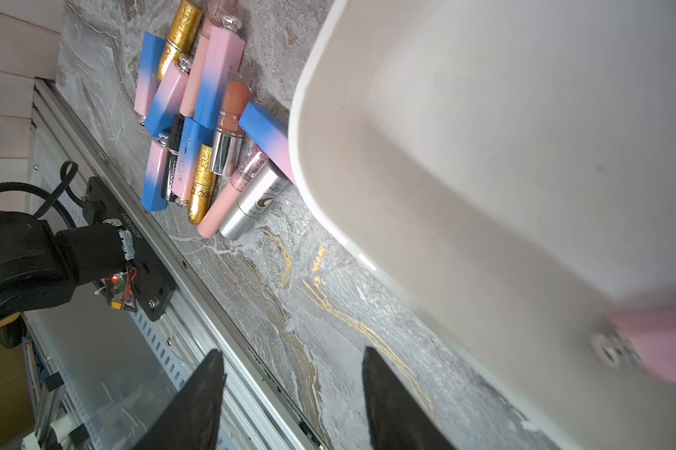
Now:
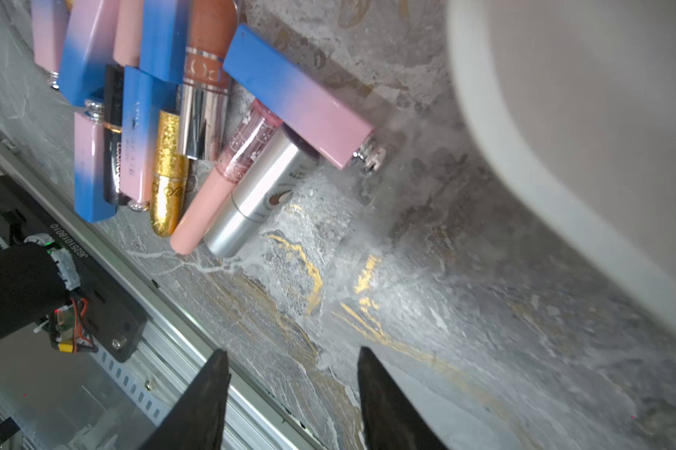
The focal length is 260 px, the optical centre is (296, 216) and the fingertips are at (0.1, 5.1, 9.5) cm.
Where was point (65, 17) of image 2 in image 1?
[156, 85]
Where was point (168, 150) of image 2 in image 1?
[203, 168]
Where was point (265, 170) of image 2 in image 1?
[256, 184]
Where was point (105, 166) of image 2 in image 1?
[164, 175]
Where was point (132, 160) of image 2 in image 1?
[181, 172]
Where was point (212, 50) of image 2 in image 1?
[234, 113]
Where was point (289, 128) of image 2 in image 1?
[271, 161]
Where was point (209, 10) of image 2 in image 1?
[234, 92]
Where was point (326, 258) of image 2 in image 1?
[294, 247]
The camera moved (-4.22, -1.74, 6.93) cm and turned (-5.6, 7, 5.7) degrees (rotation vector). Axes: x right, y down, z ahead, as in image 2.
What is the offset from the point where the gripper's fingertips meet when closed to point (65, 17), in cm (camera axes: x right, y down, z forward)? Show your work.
Match in image 1: (156, 85)
Lens distortion: small
Corrected for the turn = (156, 85) rotated by (5.6, -7, -5.7) degrees = (86, 57)
Disparity in y = 57 - 17 = 40 px
Pixels from centre = 57 - 216 = -159 px
Depth = (focal length * move down - pixels from centre * move ahead) / disparity = (260 * (-1.74) - (-159) * 6.93) / 40 = (-452.4 - (-1101.87)) / 40 = 649.47 / 40 = 16.2 cm
Right of the camera ≈ -14.4 cm
Down from the camera ≈ -11.6 cm
Offset = (right, down, depth) - fingertips = (-14.4, -11.6, 16.2) - (0.1, 5.1, 9.5) = (-14.5, -16.7, 6.7) cm
If I closed now, would that point be between the fingertips? no
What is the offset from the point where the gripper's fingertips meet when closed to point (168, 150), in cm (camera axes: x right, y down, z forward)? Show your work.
Match in image 1: (203, 168)
Lens distortion: small, but non-square pixels can throw off triangulation
Estimated depth ≈ 14.5 cm
Right of the camera ≈ -7.1 cm
Down from the camera ≈ -3.4 cm
Offset = (right, down, depth) - fingertips = (-7.1, -3.4, 14.5) - (0.1, 5.1, 9.5) = (-7.2, -8.5, 5.0) cm
If I closed now, would that point be between the fingertips? no
